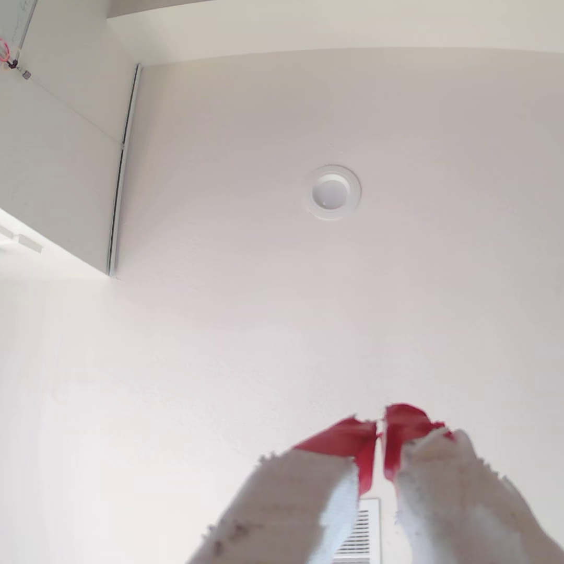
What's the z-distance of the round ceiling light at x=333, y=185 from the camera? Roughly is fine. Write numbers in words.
Twenty-two inches
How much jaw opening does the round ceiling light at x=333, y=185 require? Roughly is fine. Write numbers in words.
Two inches
